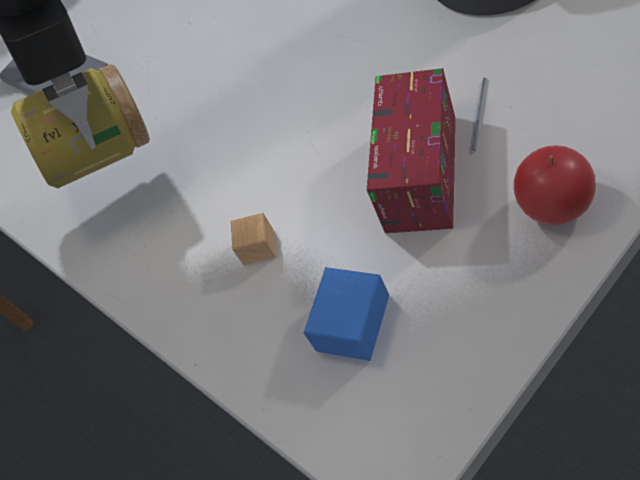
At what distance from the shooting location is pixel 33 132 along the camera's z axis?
2.547ft

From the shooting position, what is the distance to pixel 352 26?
962 millimetres

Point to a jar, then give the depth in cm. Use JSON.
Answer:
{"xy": [66, 140], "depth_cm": 78.3}

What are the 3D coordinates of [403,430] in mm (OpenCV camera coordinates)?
(66, 150, 716)

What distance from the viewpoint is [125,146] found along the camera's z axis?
2.661 ft

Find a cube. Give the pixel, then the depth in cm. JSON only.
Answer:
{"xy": [253, 239], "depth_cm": 81.4}

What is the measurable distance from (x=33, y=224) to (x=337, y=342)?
0.387m

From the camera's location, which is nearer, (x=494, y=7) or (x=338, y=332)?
(x=338, y=332)

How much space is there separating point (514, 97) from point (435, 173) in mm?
160

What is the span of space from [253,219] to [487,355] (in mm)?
245

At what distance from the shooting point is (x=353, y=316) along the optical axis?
736 mm

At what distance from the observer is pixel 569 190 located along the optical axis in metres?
0.725

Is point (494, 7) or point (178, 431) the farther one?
point (178, 431)

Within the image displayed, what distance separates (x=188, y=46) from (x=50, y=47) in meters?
0.331

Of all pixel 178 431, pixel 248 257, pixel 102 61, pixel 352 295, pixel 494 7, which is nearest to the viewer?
pixel 352 295

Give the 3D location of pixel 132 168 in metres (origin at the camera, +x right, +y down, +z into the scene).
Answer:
(-0.195, -0.075, 0.945)

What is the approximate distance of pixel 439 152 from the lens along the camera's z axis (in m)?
0.756

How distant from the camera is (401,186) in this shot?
2.458 ft

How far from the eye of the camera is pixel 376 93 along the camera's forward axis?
80.9 centimetres
